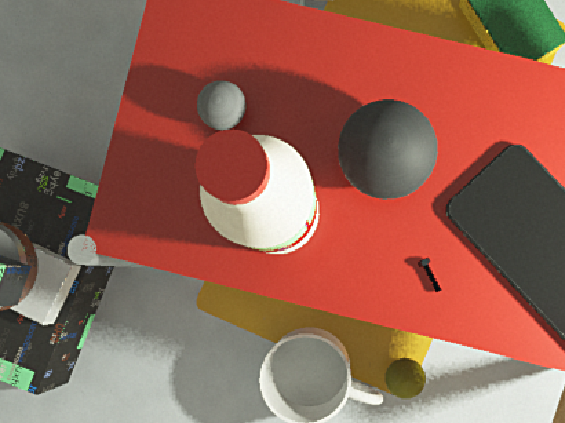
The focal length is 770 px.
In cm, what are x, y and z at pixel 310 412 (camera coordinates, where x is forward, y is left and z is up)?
(78.0, -2.9, -20.7)

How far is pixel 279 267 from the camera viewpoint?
0.546 meters

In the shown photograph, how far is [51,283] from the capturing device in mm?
740

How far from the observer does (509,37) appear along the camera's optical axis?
79.9 centimetres

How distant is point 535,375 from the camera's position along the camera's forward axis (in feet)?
2.656

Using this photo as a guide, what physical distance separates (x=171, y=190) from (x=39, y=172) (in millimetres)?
276

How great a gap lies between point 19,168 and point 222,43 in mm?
318

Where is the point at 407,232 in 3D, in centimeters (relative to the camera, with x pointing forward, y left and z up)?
(54.1, -8.9, -1.5)

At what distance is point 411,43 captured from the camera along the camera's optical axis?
55.2 centimetres

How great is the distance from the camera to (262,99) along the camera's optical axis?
55.7 centimetres

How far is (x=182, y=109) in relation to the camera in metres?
0.560

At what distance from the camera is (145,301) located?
0.848m
